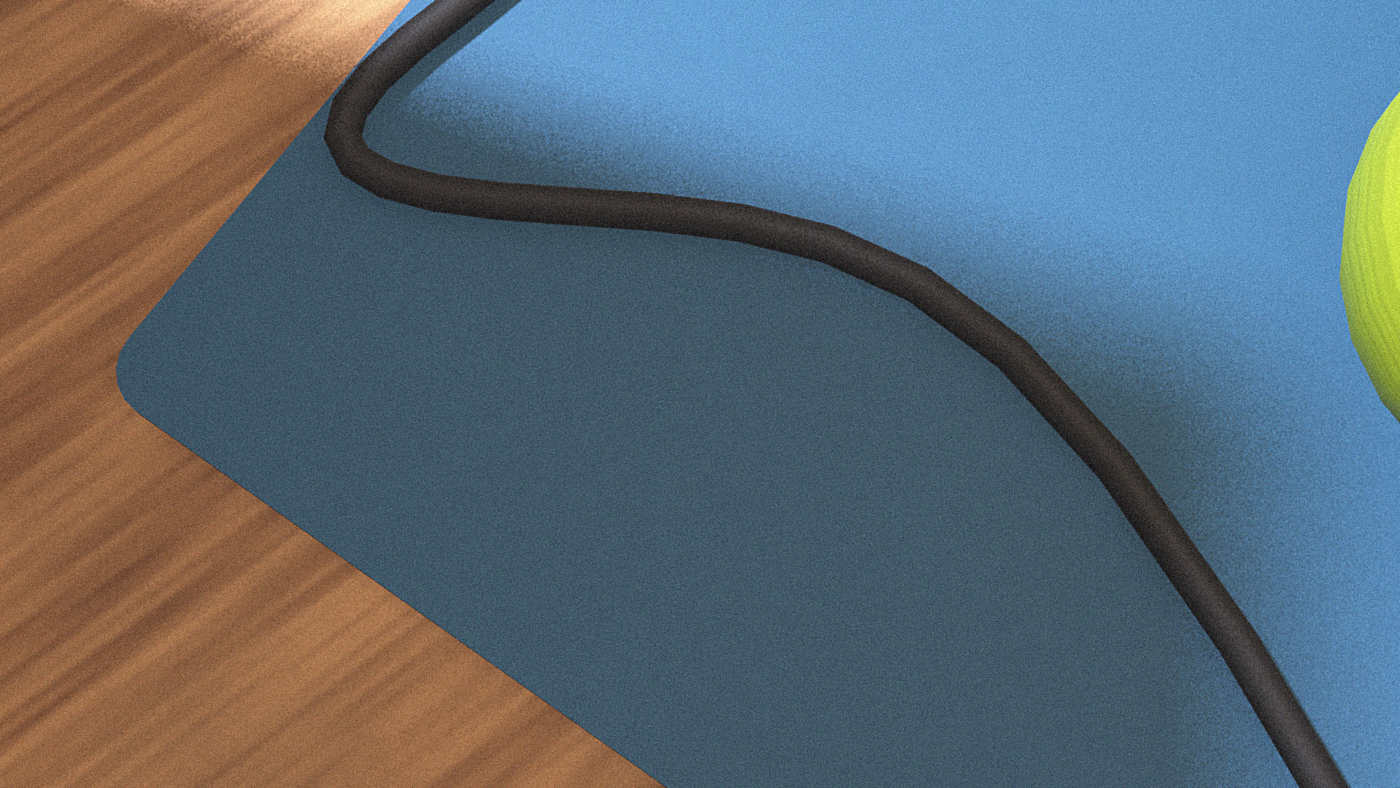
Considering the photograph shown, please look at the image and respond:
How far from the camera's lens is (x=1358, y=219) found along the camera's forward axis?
0.29m

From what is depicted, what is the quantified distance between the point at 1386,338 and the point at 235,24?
19.0cm

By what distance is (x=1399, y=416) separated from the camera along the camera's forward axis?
296 mm

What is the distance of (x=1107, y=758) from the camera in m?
0.31

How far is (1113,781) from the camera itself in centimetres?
30.5

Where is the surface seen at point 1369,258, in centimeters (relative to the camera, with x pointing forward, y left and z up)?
(28.6, -9.3, 1.9)

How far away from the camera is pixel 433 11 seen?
0.34 metres

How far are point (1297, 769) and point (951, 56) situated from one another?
0.13 m

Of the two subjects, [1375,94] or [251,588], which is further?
[1375,94]

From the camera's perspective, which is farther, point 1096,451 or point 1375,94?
point 1375,94

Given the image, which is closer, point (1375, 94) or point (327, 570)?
point (327, 570)

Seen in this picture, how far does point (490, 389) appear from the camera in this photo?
1.058 feet

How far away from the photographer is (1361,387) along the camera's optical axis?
0.32 metres

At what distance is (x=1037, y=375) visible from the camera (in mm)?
318

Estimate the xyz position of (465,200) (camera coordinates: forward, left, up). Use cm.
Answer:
(32.6, 3.7, 3.1)

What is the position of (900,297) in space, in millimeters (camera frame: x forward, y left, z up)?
(325, -32, 15)

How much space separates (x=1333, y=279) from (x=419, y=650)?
0.16m

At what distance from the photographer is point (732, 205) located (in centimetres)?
32.7

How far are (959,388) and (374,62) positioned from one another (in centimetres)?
10.8
